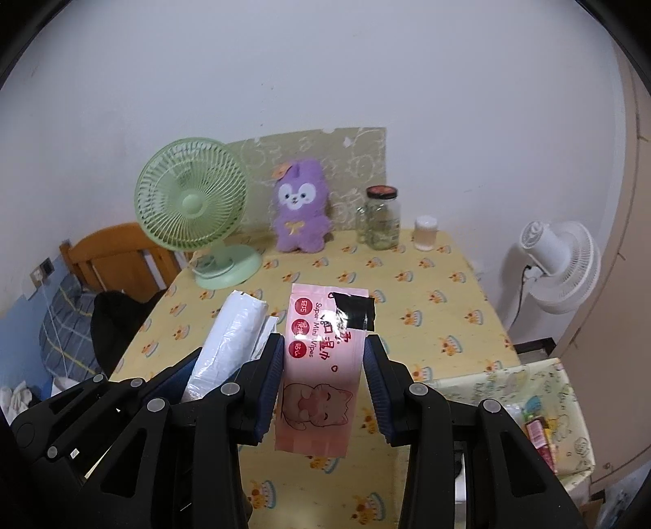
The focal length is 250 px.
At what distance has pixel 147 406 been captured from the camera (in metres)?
0.061

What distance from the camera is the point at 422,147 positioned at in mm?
534

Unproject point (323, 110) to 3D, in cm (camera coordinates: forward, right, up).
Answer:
(50.4, 0.0, 40.5)

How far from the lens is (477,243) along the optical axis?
0.674m

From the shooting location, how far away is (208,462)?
0.150ft

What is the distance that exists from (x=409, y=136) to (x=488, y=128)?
238mm

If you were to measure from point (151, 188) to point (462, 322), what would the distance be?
0.578 metres

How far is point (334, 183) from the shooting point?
2.022 feet

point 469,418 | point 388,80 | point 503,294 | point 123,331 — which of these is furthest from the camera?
point 503,294

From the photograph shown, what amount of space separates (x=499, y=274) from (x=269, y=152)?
2.732 feet

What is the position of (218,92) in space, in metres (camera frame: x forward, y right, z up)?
(0.467, -0.269, 0.478)

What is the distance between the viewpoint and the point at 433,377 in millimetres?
305

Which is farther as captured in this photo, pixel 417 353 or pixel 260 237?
pixel 260 237

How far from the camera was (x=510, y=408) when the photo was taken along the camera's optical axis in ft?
0.681

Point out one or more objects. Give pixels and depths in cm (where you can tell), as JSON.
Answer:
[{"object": "yellow table", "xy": [439, 293], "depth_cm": 44.2}, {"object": "small capped container", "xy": [426, 233], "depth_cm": 54.7}, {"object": "round table", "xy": [468, 293], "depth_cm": 43.1}, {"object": "white fan", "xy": [557, 261]}, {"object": "green desk fan", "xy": [191, 204], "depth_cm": 36.6}, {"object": "wooden chair", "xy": [117, 261], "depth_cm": 76.1}]

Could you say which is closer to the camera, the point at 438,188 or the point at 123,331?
the point at 438,188

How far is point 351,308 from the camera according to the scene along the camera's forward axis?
0.406 feet

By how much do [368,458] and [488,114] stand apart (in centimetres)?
77.3
